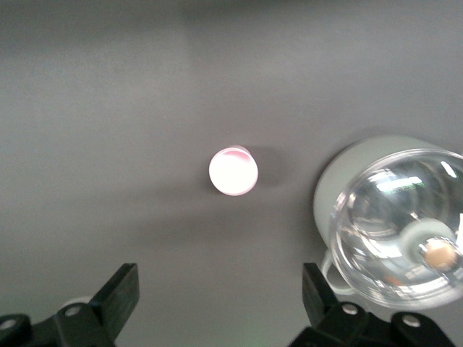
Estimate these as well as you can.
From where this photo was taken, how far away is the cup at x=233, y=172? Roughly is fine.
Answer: 45 centimeters
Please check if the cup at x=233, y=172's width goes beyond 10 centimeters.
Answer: No
